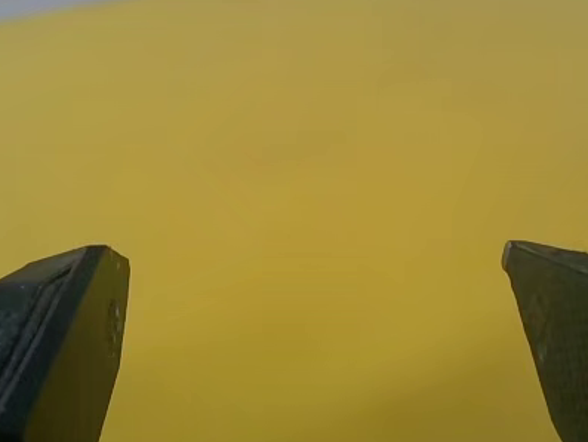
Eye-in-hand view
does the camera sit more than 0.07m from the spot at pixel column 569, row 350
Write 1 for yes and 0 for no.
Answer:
1
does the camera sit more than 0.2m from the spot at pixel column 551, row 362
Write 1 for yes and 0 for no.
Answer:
0
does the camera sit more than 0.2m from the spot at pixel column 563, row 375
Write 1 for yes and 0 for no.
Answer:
0
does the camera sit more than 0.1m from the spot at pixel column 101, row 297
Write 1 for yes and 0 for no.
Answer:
0
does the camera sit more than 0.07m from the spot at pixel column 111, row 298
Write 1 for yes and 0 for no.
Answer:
1
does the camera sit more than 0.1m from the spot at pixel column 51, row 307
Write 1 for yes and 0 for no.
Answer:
0
